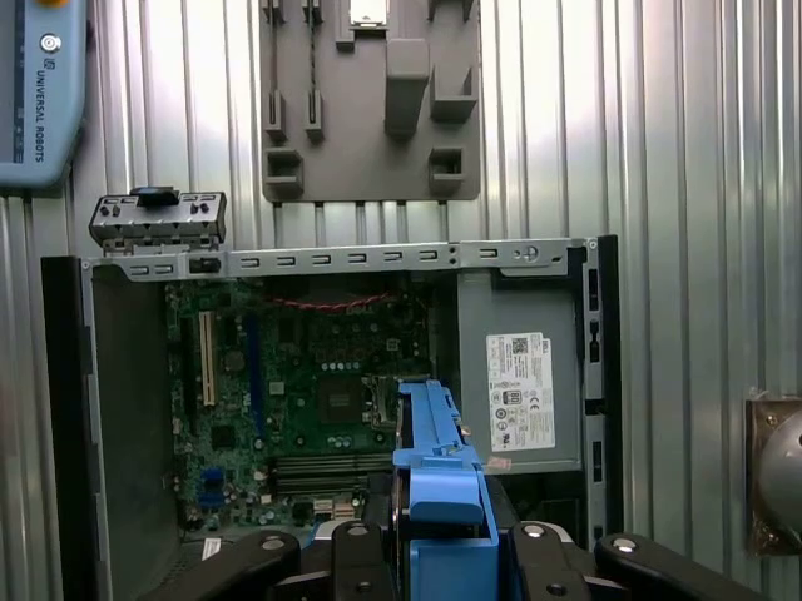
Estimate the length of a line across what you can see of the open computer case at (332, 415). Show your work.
Physical size ≈ 35.6 cm
Endpoints: (53, 430), (620, 400)
Size in pixels = √((620 - 53)² + (430 - 400)²) = 568 px
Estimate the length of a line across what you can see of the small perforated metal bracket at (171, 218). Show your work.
Physical size ≈ 9.2 cm
Endpoints: (89, 224), (224, 215)
Size in pixels = √((224 - 89)² + (224 - 215)²) = 135 px
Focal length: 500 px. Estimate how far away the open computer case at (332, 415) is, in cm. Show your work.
Distance from the camera = focal length × physical size / size in pixels = 500 × 35.6 / 568 = 31.3 cm
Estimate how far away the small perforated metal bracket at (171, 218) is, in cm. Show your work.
Distance from the camera = focal length × physical size / size in pixels = 500 × 9.2 / 135 = 34.1 cm
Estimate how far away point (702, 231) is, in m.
0.488
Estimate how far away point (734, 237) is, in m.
0.489
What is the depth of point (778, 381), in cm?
49.3
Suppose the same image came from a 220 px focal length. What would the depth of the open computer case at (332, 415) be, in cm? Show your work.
Distance from the camera = focal length × physical size / size in pixels = 220 × 35.6 / 568 = 13.8 cm
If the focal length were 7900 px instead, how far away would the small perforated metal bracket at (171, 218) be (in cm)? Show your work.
Distance from the camera = focal length × physical size / size in pixels = 7900 × 9.2 / 135 = 538.4 cm
